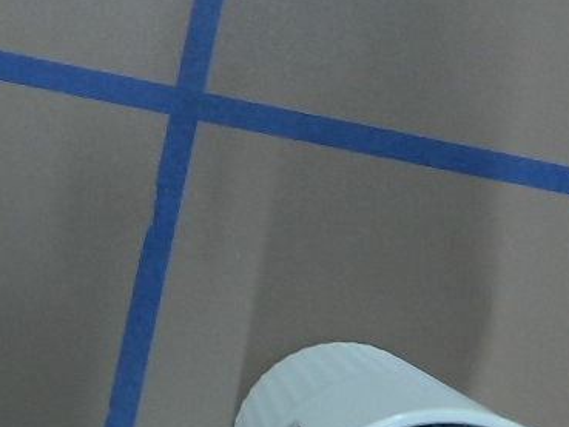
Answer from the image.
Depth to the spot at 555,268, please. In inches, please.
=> Approx. 10.3 inches
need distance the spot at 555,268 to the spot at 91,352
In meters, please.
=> Approx. 0.165 meters
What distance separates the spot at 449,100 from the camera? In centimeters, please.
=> Approx. 25.6 centimeters
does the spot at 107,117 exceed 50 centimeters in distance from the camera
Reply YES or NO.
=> NO
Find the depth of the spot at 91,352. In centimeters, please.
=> Approx. 23.9 centimeters
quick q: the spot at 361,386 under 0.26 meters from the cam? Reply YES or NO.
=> YES
